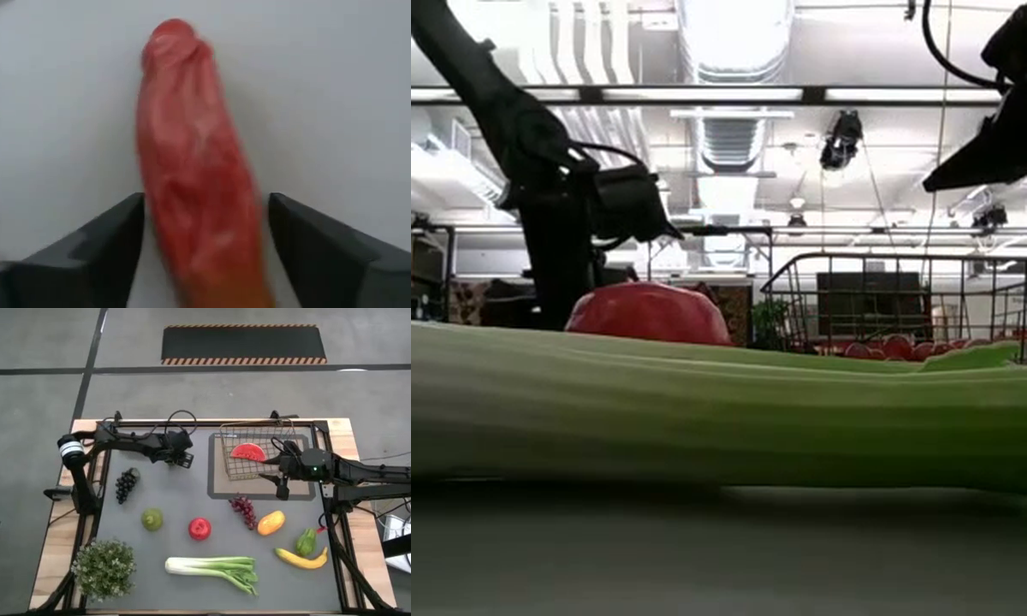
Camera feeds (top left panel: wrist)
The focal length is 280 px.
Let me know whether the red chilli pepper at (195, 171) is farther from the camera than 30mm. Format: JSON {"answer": true}
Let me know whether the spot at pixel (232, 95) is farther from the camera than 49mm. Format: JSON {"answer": true}
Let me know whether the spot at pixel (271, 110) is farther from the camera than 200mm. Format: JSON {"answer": false}
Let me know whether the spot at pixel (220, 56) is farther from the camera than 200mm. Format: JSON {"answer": false}
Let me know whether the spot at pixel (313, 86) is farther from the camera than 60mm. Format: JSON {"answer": true}
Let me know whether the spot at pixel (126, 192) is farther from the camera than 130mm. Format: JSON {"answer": false}
